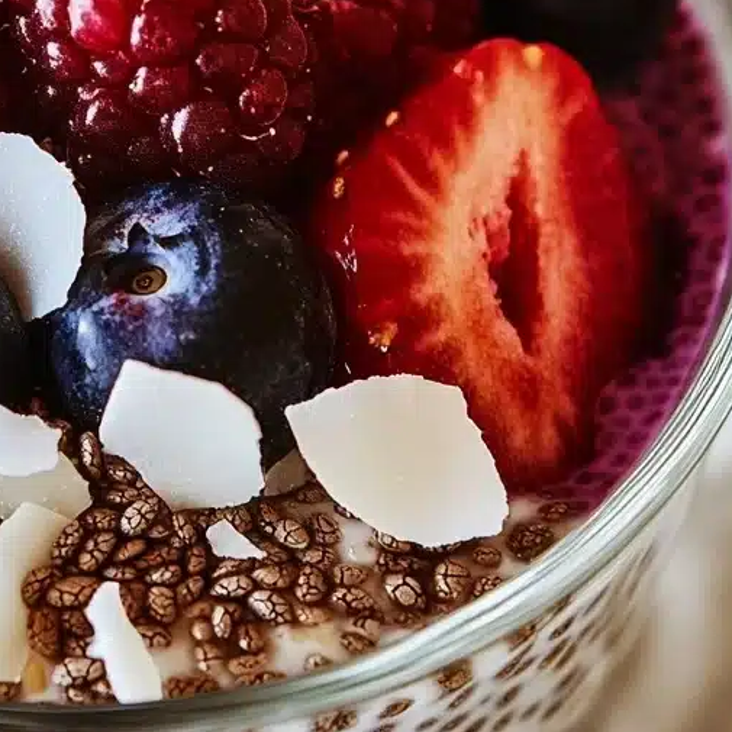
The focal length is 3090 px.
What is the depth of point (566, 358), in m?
0.186
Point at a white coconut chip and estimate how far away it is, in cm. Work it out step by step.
Pixel: (403, 458)
Edges: (300, 402), (506, 518)
Apparent size = sqrt((506 - 300)^2 + (518 - 402)^2) = 236 px
Actual size ≈ 1.3 cm
Depth = focal length * actual size / apparent size = 3090 * 1.3 / 236 = 17.0 cm
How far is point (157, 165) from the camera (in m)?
0.179
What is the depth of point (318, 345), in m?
0.176
